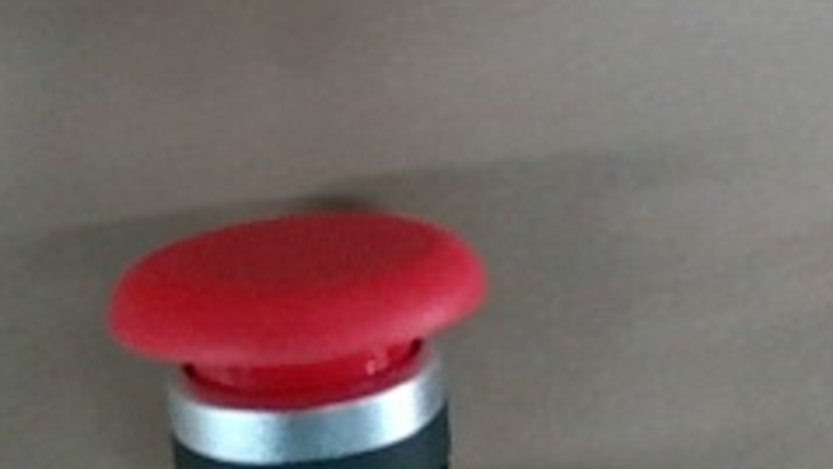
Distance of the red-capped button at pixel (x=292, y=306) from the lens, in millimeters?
132

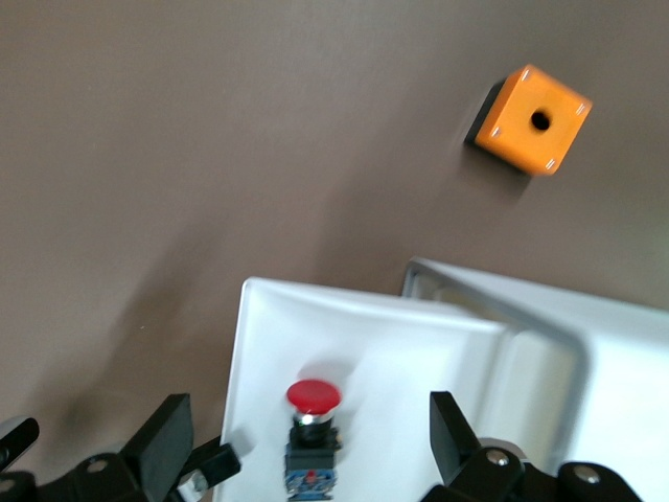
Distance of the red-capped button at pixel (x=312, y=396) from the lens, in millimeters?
267

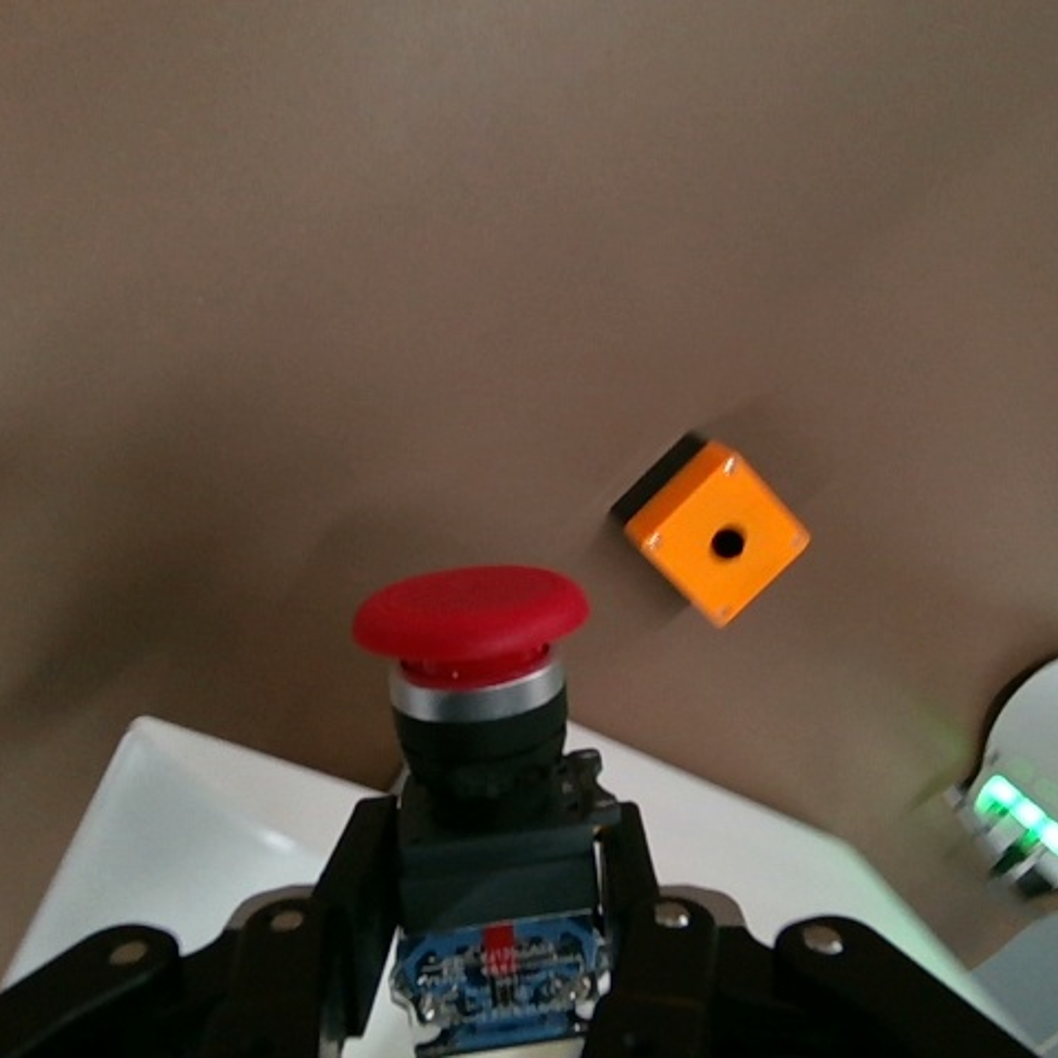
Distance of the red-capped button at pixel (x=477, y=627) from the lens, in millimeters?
135

